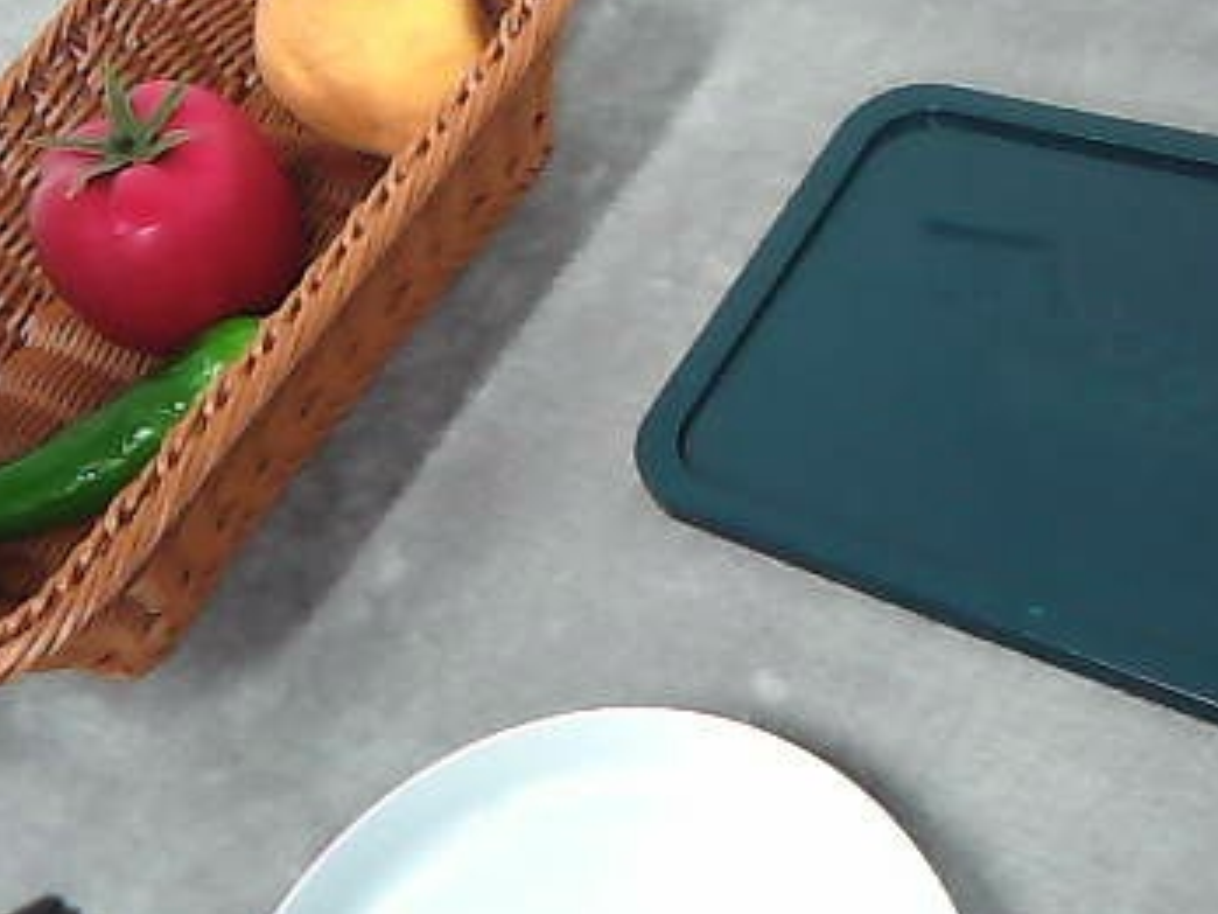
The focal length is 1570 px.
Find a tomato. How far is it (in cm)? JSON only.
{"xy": [166, 218], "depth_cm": 45.3}
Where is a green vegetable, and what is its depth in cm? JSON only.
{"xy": [71, 474], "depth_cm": 46.2}
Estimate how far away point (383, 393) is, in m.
0.491
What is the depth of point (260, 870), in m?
0.415
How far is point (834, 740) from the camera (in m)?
0.383
